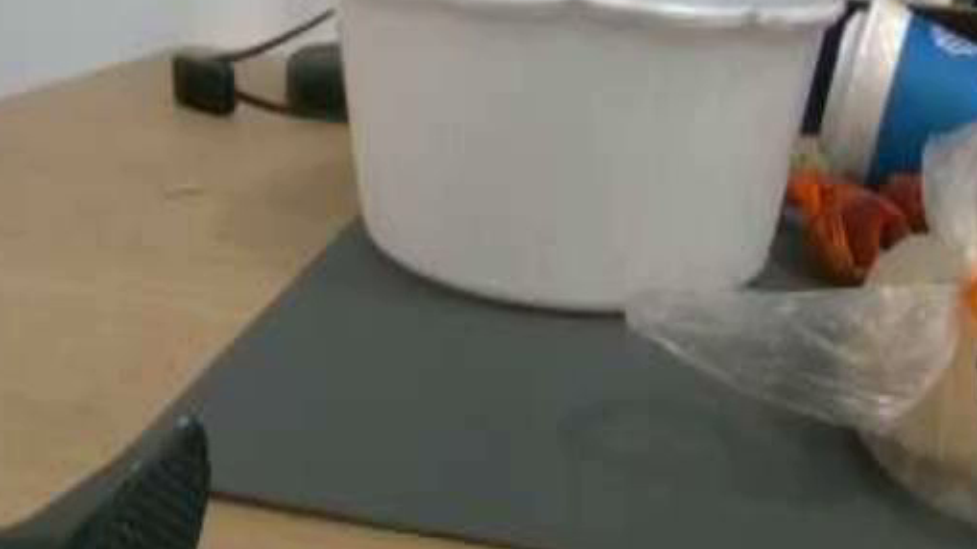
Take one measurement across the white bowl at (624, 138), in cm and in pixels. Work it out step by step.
Physical size ≈ 18.1 cm
Edges: (349, 112), (792, 154)
Size in the image = sqrt((792 - 349)^2 + (154 - 112)^2) = 445 px
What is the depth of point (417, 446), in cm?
27.9
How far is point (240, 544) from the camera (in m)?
0.23
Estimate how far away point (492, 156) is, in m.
0.35
